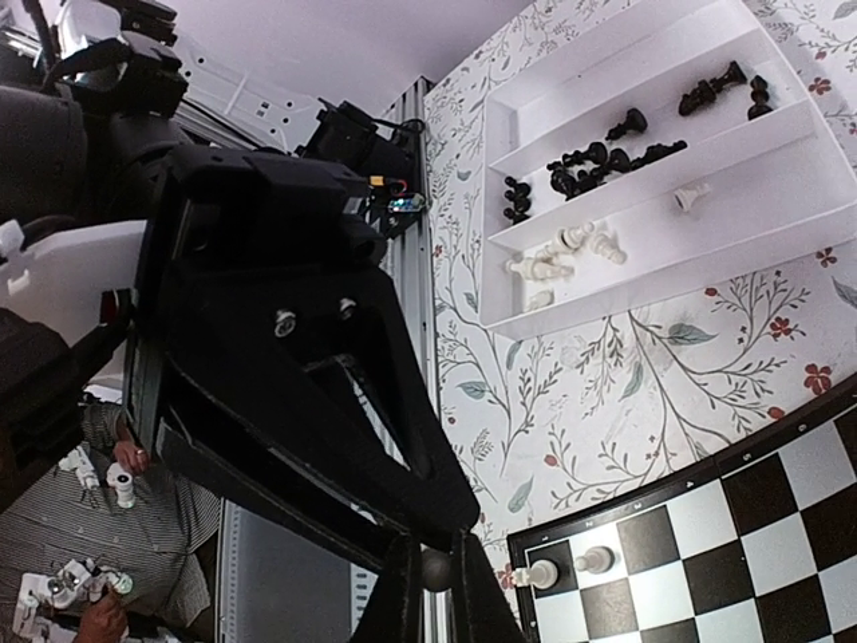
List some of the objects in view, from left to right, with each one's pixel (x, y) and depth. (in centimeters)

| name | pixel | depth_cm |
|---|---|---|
| white chess piece | [530, 269] | 33.9 |
| white chess piece | [541, 575] | 23.0 |
| white chess piece | [544, 299] | 33.2 |
| black chess piece | [563, 182] | 33.9 |
| white chess piece | [567, 240] | 32.3 |
| white chess piece | [596, 559] | 21.3 |
| black chess piece | [596, 153] | 32.3 |
| white chess piece | [600, 244] | 30.3 |
| black chess piece | [619, 161] | 30.6 |
| black chess piece | [635, 121] | 30.4 |
| black chess piece | [654, 153] | 28.2 |
| white chess piece | [686, 196] | 26.1 |
| black chess piece | [703, 94] | 26.2 |
| black chess piece | [734, 74] | 24.4 |
| white divided tray | [745, 196] | 23.2 |
| black and white chessboard | [754, 541] | 16.0 |
| black chess piece | [759, 95] | 22.5 |

